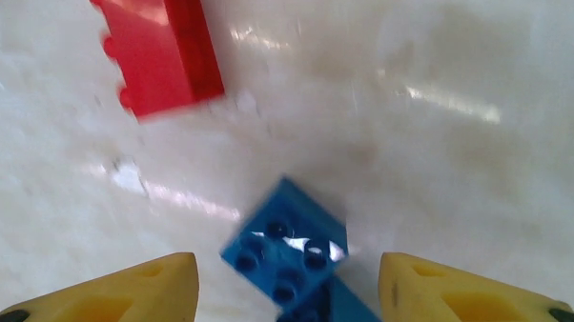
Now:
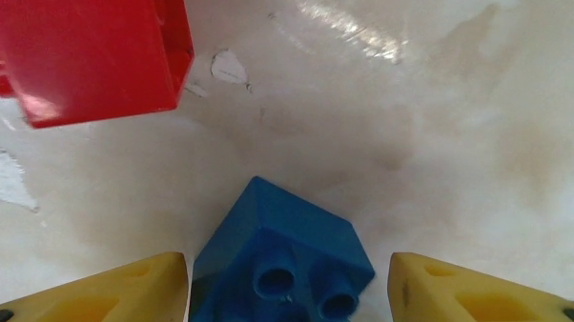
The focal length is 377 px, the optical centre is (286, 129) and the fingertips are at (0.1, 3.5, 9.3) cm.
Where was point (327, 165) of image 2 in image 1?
[318, 162]
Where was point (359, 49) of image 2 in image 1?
[325, 80]
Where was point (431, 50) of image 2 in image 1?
[374, 76]
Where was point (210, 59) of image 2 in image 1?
[235, 97]
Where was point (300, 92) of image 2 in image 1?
[291, 112]
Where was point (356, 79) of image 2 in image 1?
[325, 100]
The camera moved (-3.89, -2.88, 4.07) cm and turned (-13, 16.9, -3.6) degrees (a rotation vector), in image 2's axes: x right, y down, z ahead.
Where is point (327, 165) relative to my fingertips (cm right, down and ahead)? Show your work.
Match in image 1: (318, 162)
Lens distortion: small
With the camera's turn undone = (318, 162) rotated by (13, -16.9, 3.6) degrees = (206, 74)
Parallax in x = 206 - 327 = -121 px
Pixels from centre = 206 - 286 = -80 px
Depth = (focal length × move right - pixels from centre × move ahead) / parallax = (377 × (-3.89) - (-80) × 4.07) / (-121) = (-1466.53 - (-325.6)) / (-121) = -1140.93 / (-121) = 9.4 cm
Right of the camera = (x - centre x) × depth / focal length = (327 - 286) × 9.4 / 377 = 1.0 cm
Down from the camera = (y - centre y) × depth / focal length = (165 - 129) × 9.4 / 377 = 0.9 cm
From the fingertips = (right, down, depth) - fingertips = (1.0, 0.9, 9.4) - (0.1, 3.5, 9.3) = (0.9, -2.6, 0.1) cm
Between the fingers? no
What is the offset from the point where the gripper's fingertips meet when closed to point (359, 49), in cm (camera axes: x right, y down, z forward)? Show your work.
Match in image 1: (325, 80)
Lens distortion: small
With the camera's turn undone = (325, 80) rotated by (13, -16.9, 3.6) degrees = (217, -14)
Parallax in x = 217 - 359 = -142 px
Pixels from centre = 217 - 286 = -69 px
Depth = (focal length × move right - pixels from centre × move ahead) / parallax = (377 × (-3.89) - (-69) × 4.07) / (-142) = (-1466.53 - (-280.83)) / (-142) = -1185.7 / (-142) = 8.3 cm
Right of the camera = (x - centre x) × depth / focal length = (359 - 286) × 8.3 / 377 = 1.6 cm
Down from the camera = (y - centre y) × depth / focal length = (49 - 129) × 8.3 / 377 = -1.8 cm
From the fingertips = (right, down, depth) - fingertips = (1.6, -1.8, 8.3) - (0.1, 3.5, 9.3) = (1.5, -5.3, -1.0) cm
Between the fingers? no
